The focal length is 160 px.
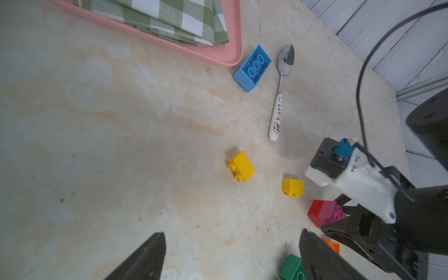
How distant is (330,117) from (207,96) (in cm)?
30.1

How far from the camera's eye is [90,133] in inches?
5.58

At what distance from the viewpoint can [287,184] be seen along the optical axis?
24.2 centimetres

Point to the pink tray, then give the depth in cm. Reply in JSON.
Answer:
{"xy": [225, 60], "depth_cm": 23.0}

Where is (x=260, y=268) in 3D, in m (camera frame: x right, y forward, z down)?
(0.041, 0.204, 0.145)

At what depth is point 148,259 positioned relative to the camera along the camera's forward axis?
7.7 cm

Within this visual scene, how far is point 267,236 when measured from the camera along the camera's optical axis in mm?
218

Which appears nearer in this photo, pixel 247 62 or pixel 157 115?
pixel 157 115

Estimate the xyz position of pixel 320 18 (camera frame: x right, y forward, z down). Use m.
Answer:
(0.253, 0.435, -0.338)

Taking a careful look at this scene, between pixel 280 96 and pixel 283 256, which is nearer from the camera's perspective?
pixel 283 256

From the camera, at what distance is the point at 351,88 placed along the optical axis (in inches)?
17.80

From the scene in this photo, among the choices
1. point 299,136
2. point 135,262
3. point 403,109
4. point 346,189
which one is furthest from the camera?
point 403,109

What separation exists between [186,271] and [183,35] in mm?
248

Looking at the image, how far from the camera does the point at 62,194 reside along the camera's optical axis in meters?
0.126

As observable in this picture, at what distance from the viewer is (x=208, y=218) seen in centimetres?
18.2

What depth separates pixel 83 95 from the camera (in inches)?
5.64

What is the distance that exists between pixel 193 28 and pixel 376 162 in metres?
0.250

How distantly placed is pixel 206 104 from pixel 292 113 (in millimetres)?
172
